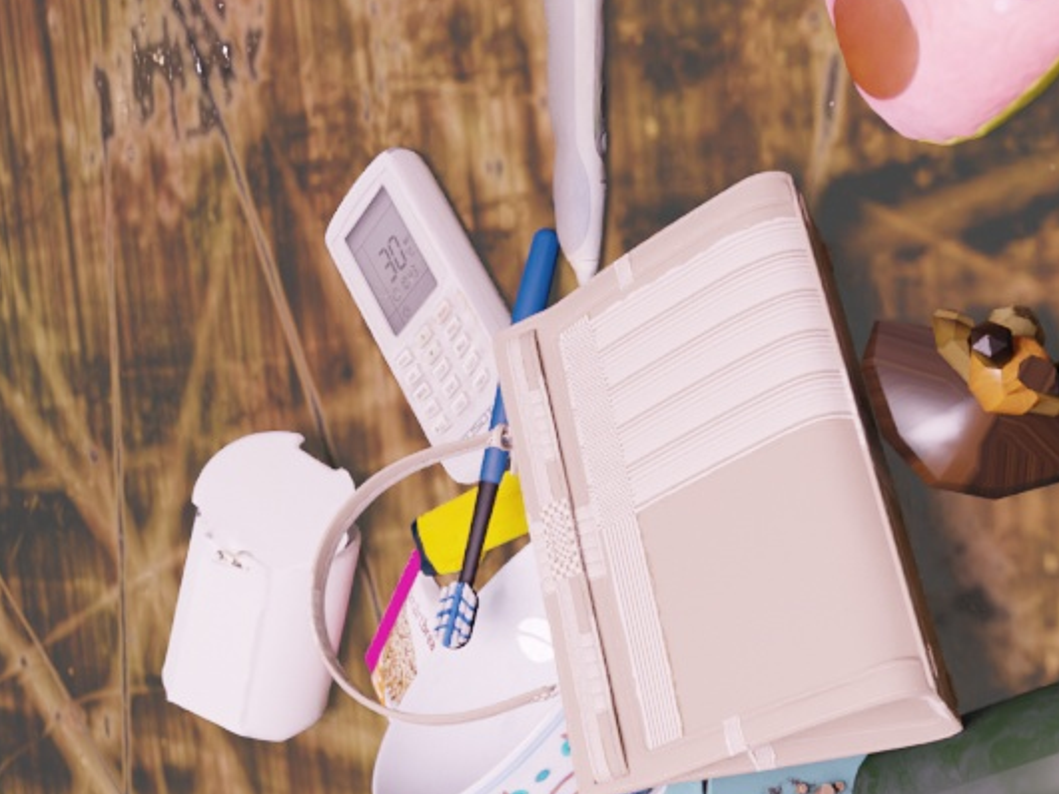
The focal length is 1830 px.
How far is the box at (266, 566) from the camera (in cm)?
81.8
